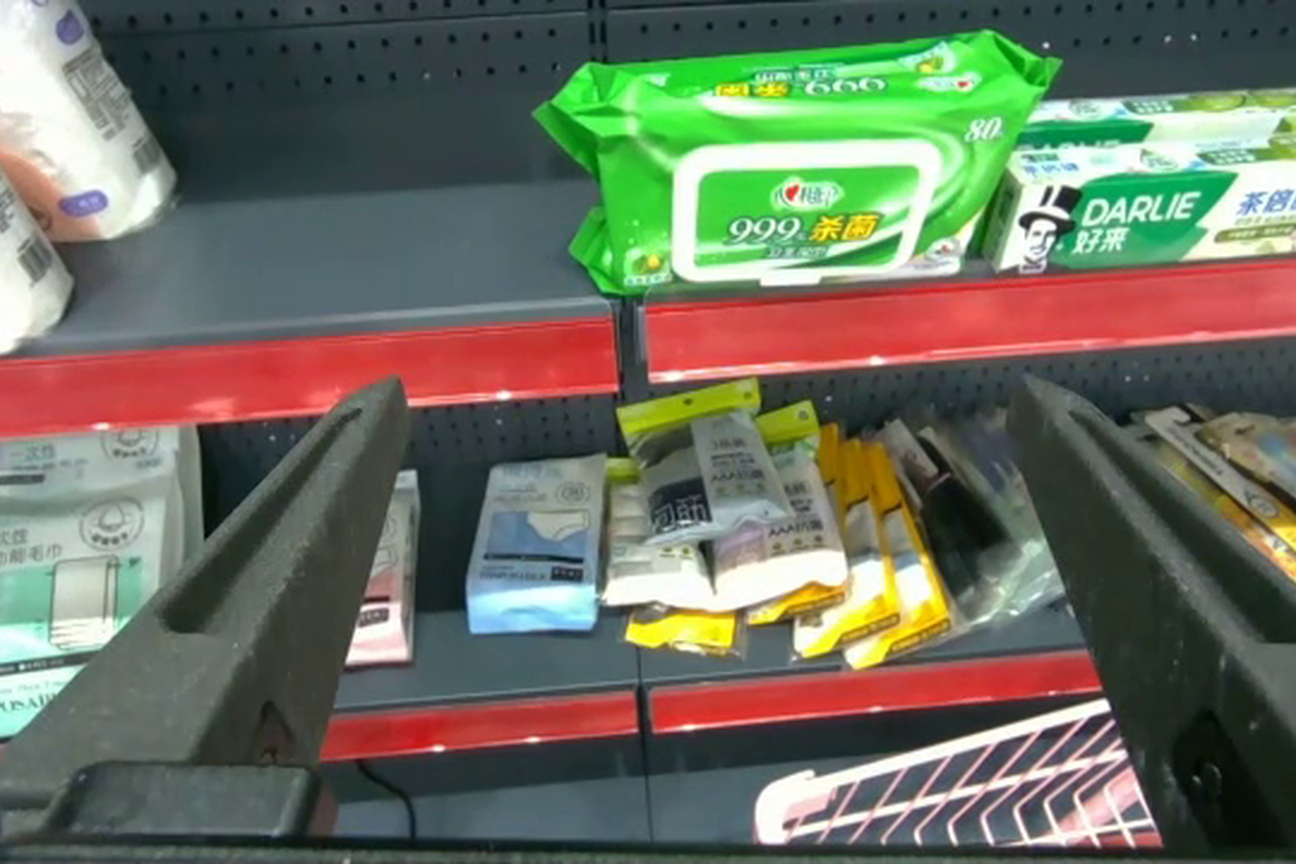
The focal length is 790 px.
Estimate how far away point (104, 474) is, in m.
0.736
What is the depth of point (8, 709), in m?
0.669
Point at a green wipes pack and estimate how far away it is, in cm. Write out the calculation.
Position in the image: (798, 166)
Opposite edges: (793, 53), (813, 285)
Size in pixels = √((813 - 793)² + (285 - 53)²) = 233 px
Physical size ≈ 10.2 cm
Distance = focal length × physical size / size in pixels = 790 × 10.2 / 233 = 34.6 cm
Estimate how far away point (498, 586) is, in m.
0.704
